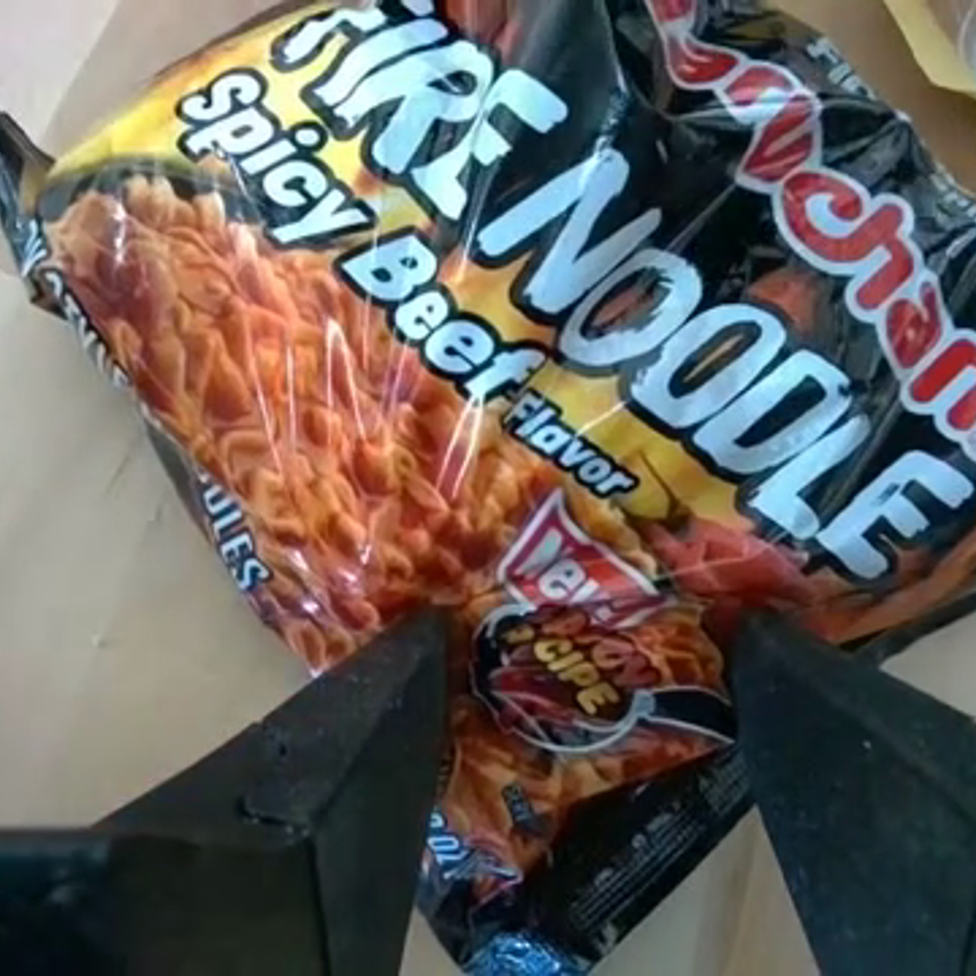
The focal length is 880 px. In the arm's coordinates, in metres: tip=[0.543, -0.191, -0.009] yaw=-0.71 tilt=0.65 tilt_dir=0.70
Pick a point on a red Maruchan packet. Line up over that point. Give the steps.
Red Maruchan packet: at (595, 356)
Where the gripper would land: (590, 650)
Error right in the picture ~ -0.002 m
Error up in the picture ~ 0.030 m
Picture right, in the arm's axes = (cos(yaw), sin(yaw)) = (cos(-0.71), sin(-0.71)) = (0.758, -0.652)
Picture up, in the arm's axes = (-sin(yaw), cos(yaw)) = (0.652, 0.758)
Move = error right * picture right + error up * picture up = -0.002 * (0.758, -0.652) + 0.030 * (0.652, 0.758) = (0.018, 0.024) m
Goal = tip + move = (0.543, -0.191) + (0.018, 0.024) = (0.561, -0.167) m
Distance to move = sqrt(0.018**2 + 0.024**2) = 0.030 m
Already lined up (within 0.02 m)? 0.030 >= 0.02, so no
